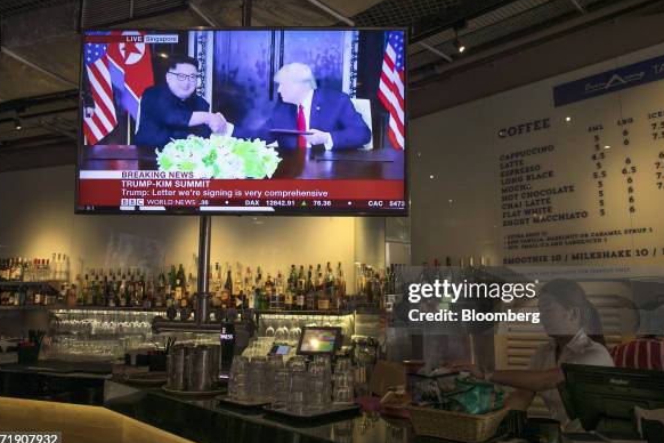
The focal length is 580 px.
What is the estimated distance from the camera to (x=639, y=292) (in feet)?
10.8

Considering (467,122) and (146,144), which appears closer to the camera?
(146,144)

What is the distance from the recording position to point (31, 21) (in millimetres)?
3584

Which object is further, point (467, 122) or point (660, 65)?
point (467, 122)

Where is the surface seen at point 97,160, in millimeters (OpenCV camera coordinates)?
(-1059, -276, 2628)

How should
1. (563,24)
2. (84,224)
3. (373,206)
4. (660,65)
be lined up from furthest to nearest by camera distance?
(84,224) > (563,24) > (660,65) > (373,206)

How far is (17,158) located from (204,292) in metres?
4.65

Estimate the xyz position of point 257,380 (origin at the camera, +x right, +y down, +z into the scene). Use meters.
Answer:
(-0.27, 0.57, 2.09)

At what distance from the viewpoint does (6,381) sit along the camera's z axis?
10.6 ft

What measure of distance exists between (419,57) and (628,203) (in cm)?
188

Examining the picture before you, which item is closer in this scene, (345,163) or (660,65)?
(345,163)

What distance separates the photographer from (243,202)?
8.29ft

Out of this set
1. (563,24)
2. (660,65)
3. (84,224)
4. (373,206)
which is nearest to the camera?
(373,206)

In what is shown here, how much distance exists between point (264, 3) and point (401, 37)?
39.3 inches

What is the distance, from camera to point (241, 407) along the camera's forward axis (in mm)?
1953

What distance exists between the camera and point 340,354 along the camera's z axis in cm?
287

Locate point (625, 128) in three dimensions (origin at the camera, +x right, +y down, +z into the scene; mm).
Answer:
(1707, -540, 3380)

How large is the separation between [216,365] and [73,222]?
159 inches

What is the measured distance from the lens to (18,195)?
20.0 feet

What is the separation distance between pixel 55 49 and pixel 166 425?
2.66 m

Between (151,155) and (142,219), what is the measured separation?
2964 millimetres

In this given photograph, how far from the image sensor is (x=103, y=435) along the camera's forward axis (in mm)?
2830

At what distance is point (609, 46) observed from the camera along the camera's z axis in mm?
3522
